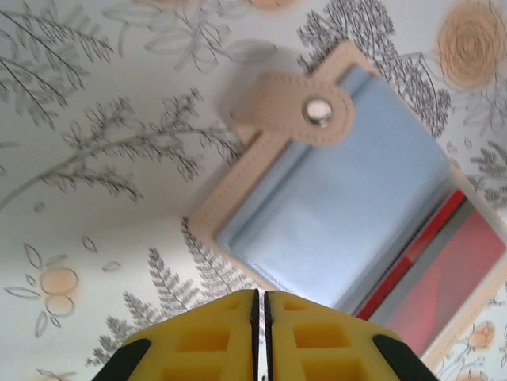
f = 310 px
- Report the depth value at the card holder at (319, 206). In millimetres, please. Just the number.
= 132
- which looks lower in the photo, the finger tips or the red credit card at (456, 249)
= the finger tips
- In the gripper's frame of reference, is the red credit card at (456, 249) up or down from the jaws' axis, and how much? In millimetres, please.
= 23 down
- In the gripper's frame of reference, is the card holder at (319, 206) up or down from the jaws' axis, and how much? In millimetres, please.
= 8 up
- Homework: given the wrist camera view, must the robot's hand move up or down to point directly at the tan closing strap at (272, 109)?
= up
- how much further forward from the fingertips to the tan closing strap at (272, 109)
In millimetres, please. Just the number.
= 44
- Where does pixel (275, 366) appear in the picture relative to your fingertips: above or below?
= below
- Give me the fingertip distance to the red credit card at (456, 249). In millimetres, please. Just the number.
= 119
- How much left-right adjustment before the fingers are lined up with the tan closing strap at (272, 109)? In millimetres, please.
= 4 right
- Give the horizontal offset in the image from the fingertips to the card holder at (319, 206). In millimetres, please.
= 25 right
